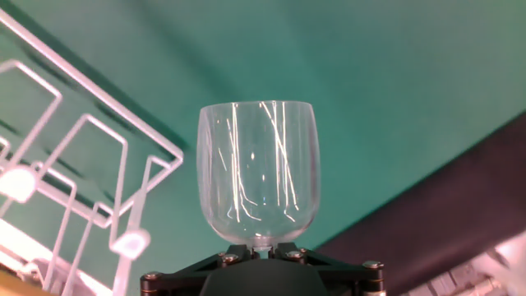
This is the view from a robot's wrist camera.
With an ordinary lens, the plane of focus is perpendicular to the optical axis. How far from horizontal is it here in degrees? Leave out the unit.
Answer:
32
